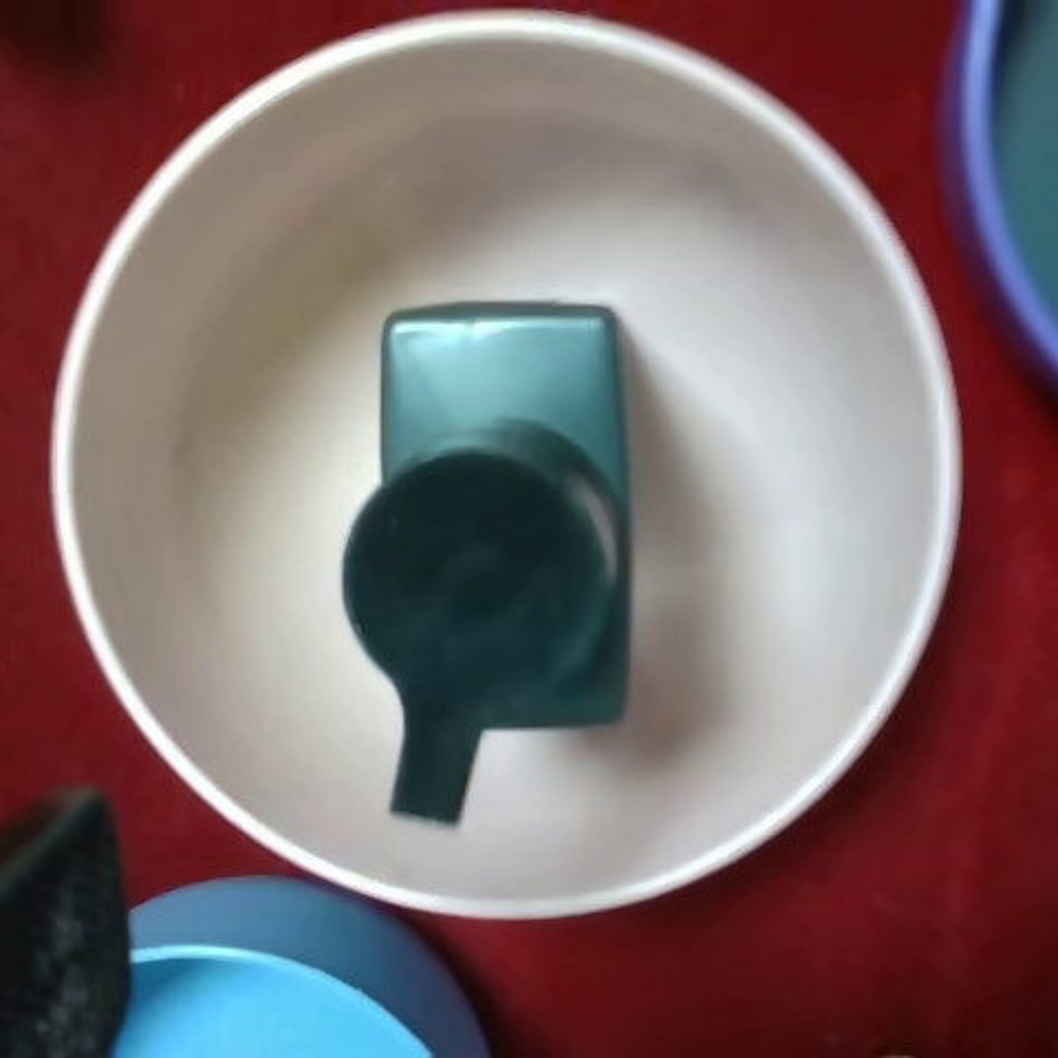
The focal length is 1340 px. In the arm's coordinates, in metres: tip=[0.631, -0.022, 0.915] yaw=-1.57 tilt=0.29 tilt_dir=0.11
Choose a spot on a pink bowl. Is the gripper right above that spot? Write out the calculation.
Pink bowl: at (849, 329)
Going straight down, the gripper lands at: (607, 677)
Gap right in the picture ≈ 0.044 m
Gap up in the picture ≈ 0.053 m
Picture right, in the arm's axes = (cos(yaw), sin(yaw)) = (cos(-1.57), sin(-1.57)) = (0.001, -1.000)
Picture up, in the arm's axes = (-sin(yaw), cos(yaw)) = (1.000, 0.001)
Move = gap right × picture right + gap up × picture up = 0.044 × (0.001, -1.000) + 0.053 × (1.000, 0.001) = (0.053, -0.044) m
Goal = tip + move = (0.631, -0.022) + (0.053, -0.044) = (0.684, -0.066) m
Length of the move = √(0.053² + (-0.044)²) = 0.069 m
Lined up (within 0.02 m)? 0.069 ≥ 0.02, so no
